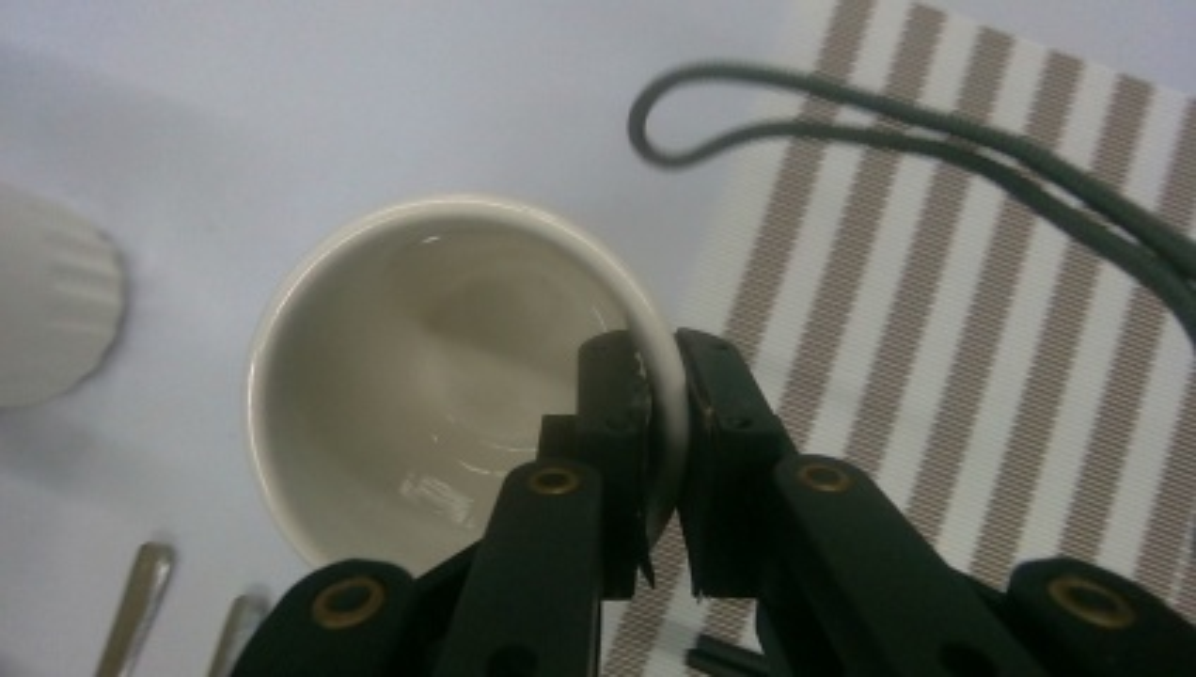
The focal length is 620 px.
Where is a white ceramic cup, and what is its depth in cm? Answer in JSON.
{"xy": [432, 317], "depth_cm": 14.4}
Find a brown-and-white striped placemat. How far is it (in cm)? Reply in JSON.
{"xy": [968, 359], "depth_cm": 18.3}
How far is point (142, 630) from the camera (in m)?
0.176
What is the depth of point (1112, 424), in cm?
18.1
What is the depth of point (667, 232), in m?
0.187
